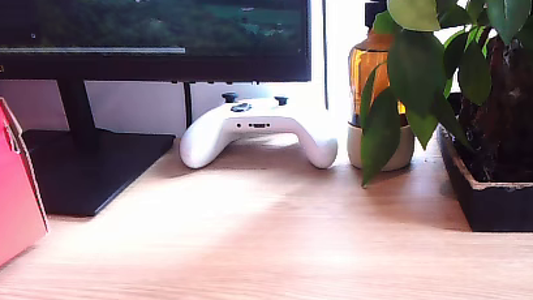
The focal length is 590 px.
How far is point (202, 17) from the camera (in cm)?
43.9
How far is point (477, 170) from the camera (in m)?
0.49
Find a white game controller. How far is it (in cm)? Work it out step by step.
Position in the image: (240, 118)
Opposite edges: (187, 131), (332, 131)
Size in pixels = 332 - 187 = 145 px
Physical size ≈ 14.5 cm
Depth = focal length × physical size / size in pixels = 590 × 14.5 / 145 = 59.0 cm
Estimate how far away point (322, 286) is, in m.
0.40
